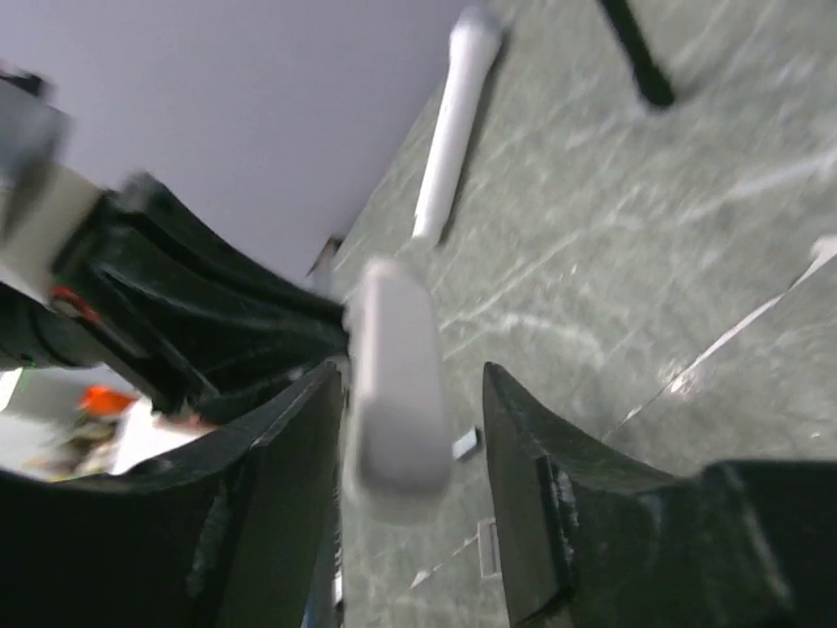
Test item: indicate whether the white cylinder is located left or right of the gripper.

right

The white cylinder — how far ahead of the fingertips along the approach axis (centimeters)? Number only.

42.4

